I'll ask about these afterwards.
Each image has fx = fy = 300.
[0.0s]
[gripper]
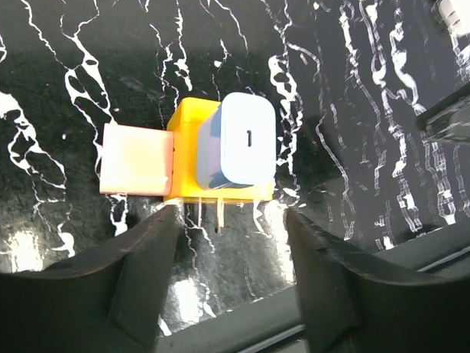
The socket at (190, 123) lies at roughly 17.1cm from the camera.
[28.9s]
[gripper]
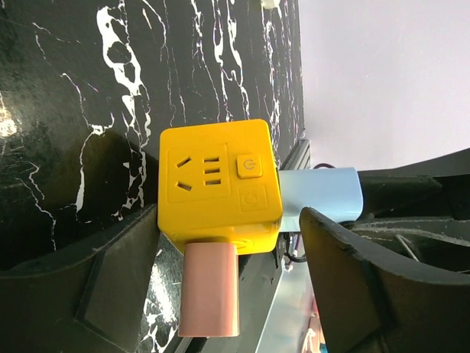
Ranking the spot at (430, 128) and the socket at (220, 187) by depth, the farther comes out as the spot at (430, 128).
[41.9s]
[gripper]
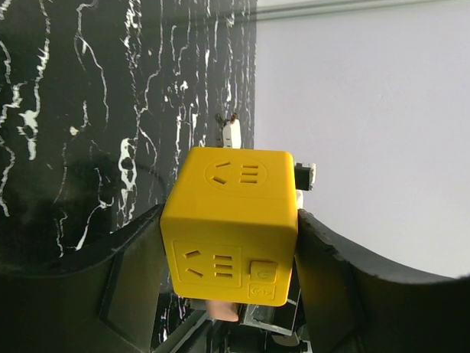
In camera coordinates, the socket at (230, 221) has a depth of 11.9cm.
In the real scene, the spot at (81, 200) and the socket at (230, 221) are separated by 12.7cm, point to point.
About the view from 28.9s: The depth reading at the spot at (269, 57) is 41.3cm.
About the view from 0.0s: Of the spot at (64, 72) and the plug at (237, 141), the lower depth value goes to the plug at (237, 141).
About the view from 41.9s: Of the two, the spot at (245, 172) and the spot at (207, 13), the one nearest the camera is the spot at (245, 172).
